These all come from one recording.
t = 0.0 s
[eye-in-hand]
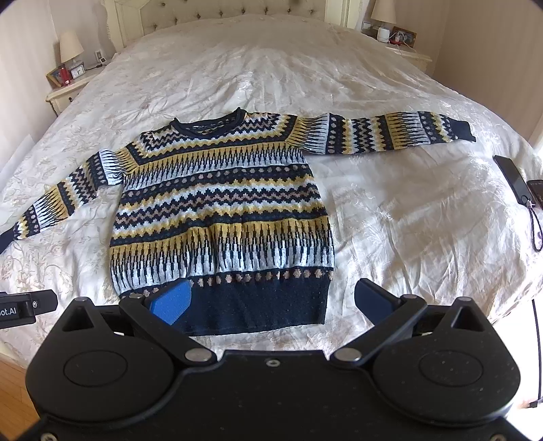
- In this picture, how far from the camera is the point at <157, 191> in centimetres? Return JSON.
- {"value_cm": 45.8}
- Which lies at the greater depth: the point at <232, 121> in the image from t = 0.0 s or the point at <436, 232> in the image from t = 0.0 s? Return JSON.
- {"value": "point at <232, 121> in the image from t = 0.0 s"}
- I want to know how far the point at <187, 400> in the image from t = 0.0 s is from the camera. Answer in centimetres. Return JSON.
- {"value_cm": 4.1}
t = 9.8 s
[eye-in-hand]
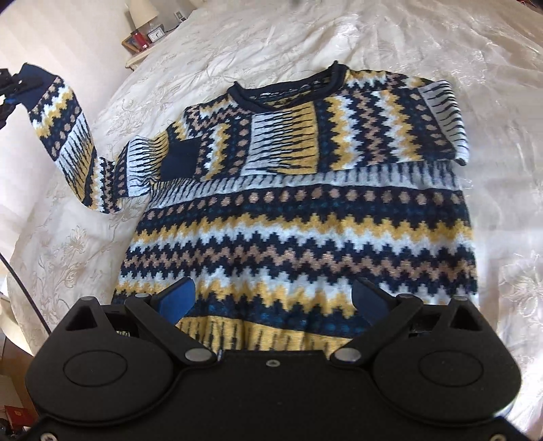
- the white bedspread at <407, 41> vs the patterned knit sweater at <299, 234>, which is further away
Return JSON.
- {"value": "white bedspread"}
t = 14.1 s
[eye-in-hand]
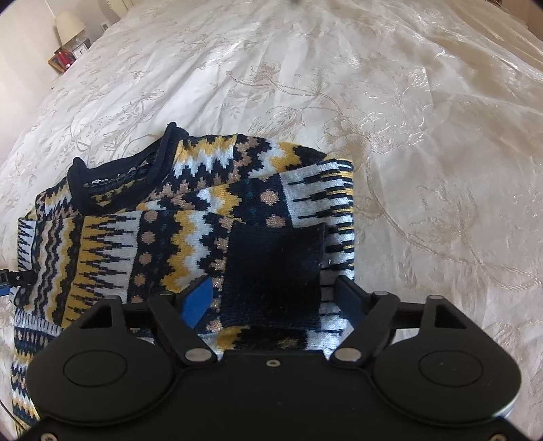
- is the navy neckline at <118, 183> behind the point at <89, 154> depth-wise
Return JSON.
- {"value": false}
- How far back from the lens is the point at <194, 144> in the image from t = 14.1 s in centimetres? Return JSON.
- {"value_cm": 21.5}
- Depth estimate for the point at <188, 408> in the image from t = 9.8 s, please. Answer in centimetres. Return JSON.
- {"value_cm": 3.9}
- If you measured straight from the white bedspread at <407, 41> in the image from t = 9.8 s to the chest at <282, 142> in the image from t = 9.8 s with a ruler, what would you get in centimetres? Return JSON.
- {"value_cm": 34.2}
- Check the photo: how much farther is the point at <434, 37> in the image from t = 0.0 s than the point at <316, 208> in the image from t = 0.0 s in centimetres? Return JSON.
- {"value_cm": 97.3}
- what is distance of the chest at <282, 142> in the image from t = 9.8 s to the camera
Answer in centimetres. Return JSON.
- {"value_cm": 29.2}
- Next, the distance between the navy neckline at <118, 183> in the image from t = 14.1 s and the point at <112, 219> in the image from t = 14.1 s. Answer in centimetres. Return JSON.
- {"value_cm": 5.7}
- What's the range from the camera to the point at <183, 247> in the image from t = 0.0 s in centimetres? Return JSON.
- {"value_cm": 38.1}
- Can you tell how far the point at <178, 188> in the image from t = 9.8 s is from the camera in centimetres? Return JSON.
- {"value_cm": 32.7}
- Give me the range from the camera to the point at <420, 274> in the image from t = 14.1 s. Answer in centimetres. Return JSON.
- {"value_cm": 13.4}
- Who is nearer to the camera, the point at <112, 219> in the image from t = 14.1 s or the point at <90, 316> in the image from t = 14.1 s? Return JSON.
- {"value": "point at <90, 316> in the image from t = 14.1 s"}
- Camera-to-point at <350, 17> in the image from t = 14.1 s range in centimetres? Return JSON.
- {"value_cm": 32.9}
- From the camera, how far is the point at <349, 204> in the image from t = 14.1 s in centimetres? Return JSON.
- {"value_cm": 15.9}
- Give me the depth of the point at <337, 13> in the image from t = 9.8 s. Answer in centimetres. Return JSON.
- {"value_cm": 48.1}
